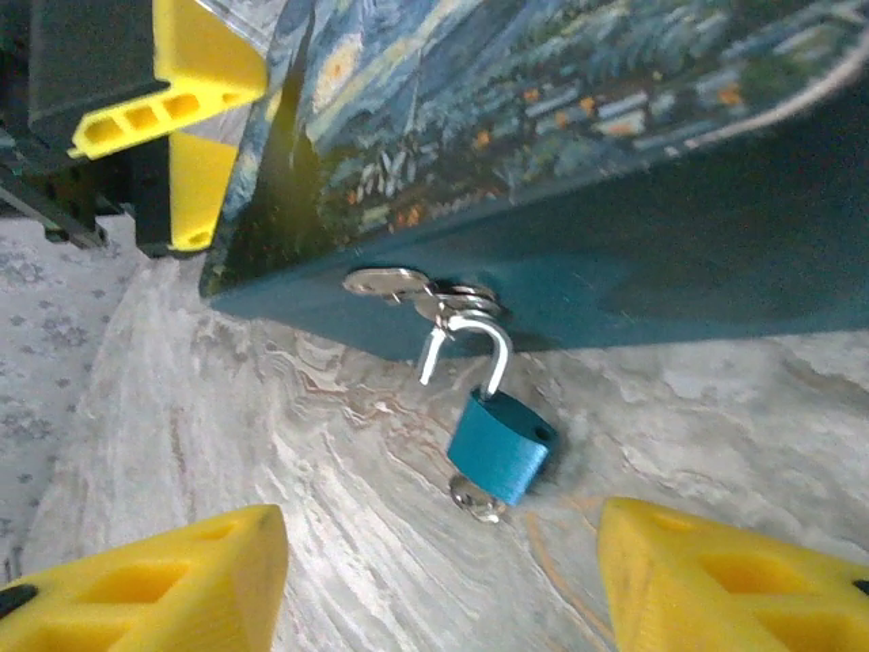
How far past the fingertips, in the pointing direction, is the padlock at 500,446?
approximately 1.5 in

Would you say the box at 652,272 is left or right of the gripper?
right

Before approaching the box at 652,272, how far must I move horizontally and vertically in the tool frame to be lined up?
right 1.5 in; up 1.6 in

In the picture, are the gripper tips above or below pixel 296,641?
above

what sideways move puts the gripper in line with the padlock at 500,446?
right 0.6 in

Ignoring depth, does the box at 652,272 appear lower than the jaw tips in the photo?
no

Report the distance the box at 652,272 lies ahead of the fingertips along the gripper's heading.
approximately 0.7 in

